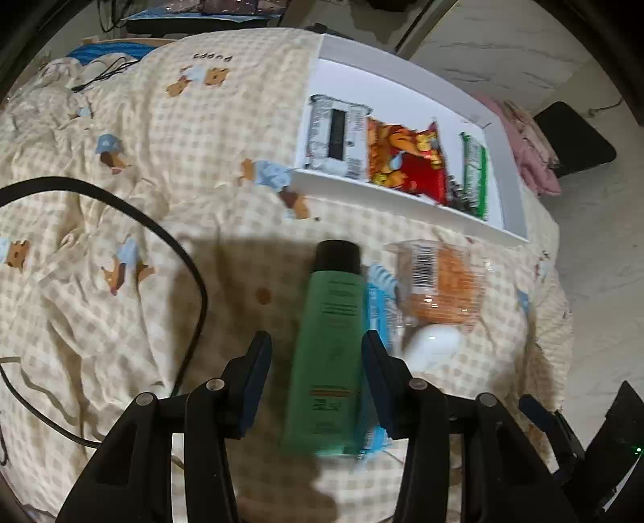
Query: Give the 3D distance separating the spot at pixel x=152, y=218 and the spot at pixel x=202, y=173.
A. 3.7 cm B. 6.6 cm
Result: B.
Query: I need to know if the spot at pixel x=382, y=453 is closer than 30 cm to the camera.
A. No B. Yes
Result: B.
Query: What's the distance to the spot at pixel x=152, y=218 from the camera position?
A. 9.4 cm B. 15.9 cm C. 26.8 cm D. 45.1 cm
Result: B.
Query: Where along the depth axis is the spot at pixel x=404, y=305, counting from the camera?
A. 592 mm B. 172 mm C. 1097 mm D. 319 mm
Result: B.
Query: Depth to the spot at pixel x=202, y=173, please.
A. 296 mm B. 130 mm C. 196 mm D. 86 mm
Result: C.
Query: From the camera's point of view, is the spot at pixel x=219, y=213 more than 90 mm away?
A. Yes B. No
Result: A.
